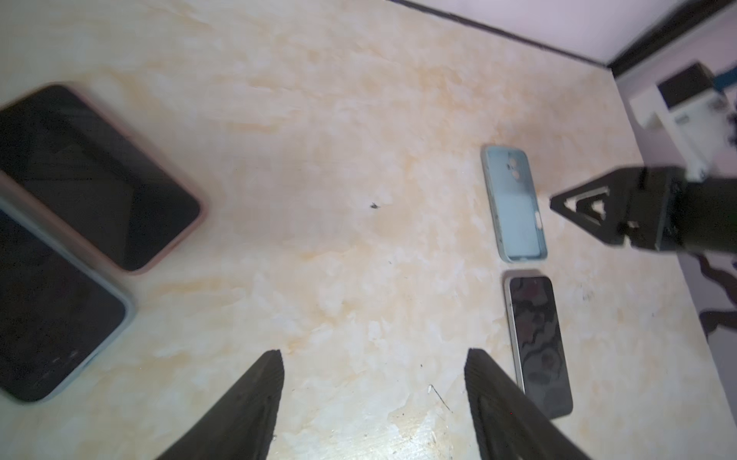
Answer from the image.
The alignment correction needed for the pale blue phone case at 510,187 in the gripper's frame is 19.2 centimeters right and 3.5 centimeters down.
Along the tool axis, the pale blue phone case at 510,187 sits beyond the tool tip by 27.4 centimeters.
